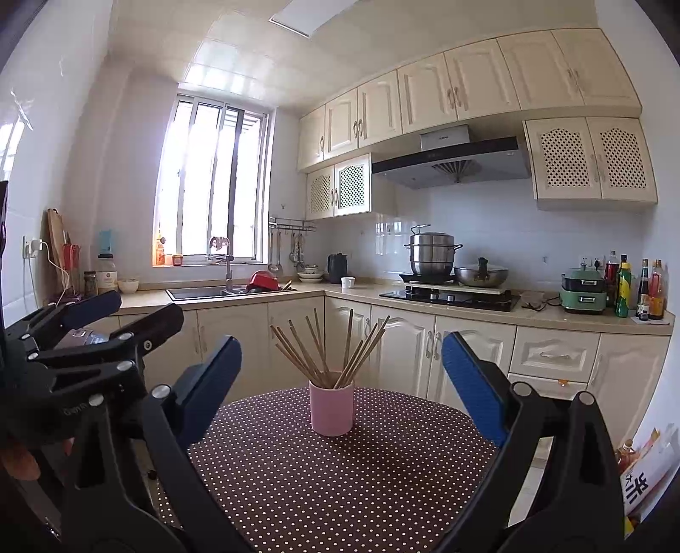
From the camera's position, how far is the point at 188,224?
5.642 feet

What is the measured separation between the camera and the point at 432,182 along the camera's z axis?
1625 mm

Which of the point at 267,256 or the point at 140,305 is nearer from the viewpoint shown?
the point at 140,305

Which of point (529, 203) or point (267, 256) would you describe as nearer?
point (529, 203)

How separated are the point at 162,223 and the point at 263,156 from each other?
3.459 feet

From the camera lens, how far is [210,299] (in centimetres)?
129.0

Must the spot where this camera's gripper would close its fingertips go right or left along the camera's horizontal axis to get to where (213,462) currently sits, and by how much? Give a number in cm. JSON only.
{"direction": "left", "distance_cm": 22.8}

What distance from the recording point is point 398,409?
535 mm

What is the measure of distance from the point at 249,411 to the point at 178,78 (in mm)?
2170

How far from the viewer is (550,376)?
80.6 centimetres

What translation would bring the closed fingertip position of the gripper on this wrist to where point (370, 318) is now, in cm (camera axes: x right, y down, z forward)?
(17.0, 27.4, 140.5)

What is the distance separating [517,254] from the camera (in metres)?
1.403

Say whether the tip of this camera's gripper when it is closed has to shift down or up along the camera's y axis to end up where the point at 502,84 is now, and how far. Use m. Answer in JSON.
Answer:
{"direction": "up", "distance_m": 1.039}

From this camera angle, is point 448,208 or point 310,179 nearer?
point 448,208

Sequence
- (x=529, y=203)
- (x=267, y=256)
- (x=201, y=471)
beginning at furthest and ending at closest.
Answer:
(x=267, y=256) → (x=529, y=203) → (x=201, y=471)

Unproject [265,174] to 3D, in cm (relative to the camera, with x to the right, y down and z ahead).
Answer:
(-66.1, -78.8, 211.5)

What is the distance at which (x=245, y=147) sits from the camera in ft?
6.733

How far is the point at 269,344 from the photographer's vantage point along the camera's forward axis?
1553mm

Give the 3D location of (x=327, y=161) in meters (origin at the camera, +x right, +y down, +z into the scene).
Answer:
(-0.121, -0.849, 2.024)

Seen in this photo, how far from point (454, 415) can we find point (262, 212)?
2067 millimetres

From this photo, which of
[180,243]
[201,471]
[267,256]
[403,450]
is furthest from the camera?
[267,256]

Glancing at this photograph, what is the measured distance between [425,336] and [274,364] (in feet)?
3.139

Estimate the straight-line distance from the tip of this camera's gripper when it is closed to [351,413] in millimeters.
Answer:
401

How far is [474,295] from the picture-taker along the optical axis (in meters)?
1.245

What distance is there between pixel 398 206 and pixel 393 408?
1.726 meters

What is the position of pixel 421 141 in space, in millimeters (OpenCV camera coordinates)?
(483, -757, 1425)

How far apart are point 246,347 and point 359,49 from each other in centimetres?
201.6
